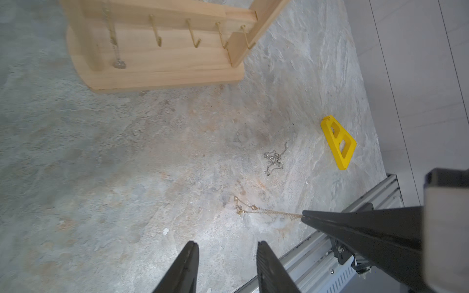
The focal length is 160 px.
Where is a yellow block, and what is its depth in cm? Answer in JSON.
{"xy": [336, 134], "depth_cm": 41.8}
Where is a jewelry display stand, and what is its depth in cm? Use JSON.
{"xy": [142, 45], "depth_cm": 22.3}
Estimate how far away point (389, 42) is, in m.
0.503
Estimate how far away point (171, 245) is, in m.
0.227
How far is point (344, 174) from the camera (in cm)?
43.6
